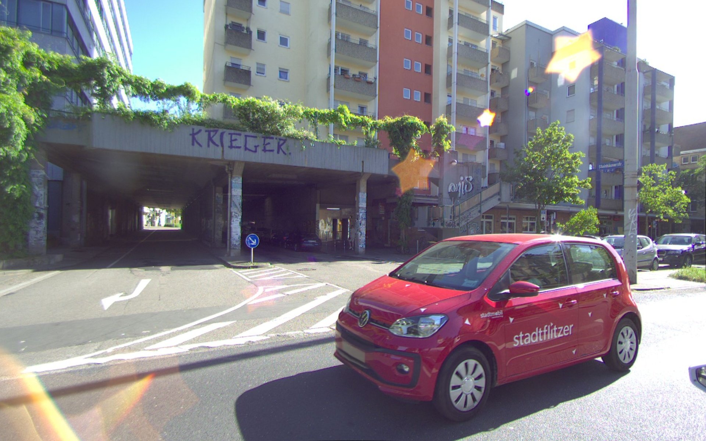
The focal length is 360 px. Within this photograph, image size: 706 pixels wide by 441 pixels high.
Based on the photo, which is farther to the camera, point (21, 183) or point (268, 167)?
point (268, 167)

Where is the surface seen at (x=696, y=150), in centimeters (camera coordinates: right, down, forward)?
(4907, -1012, 5206)

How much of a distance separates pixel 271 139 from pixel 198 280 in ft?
33.7

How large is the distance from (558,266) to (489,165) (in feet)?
135

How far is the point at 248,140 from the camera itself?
18.6 metres

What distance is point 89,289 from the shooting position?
29.7 ft

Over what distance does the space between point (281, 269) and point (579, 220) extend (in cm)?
2270

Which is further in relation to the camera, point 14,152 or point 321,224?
point 321,224

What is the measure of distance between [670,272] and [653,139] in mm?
41218

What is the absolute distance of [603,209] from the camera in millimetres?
38698

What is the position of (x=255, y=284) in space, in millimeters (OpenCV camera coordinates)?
(-2736, 1618, 9844)

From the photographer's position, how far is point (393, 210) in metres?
24.1

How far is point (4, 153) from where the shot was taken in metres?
13.5

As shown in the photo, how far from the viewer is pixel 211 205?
1029 inches

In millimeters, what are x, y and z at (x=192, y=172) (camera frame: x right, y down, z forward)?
(-11139, -3336, 24654)

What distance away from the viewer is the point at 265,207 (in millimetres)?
43436

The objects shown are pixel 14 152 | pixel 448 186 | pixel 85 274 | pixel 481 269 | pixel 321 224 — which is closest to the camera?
pixel 481 269

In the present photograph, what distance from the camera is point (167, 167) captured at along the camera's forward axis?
74.4 ft

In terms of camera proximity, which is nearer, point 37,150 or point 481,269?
point 481,269

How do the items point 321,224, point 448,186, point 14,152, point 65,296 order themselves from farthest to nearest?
point 321,224, point 448,186, point 14,152, point 65,296

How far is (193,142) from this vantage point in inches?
687

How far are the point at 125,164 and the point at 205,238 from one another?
26.8 ft

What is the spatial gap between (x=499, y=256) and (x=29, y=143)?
60.2 ft
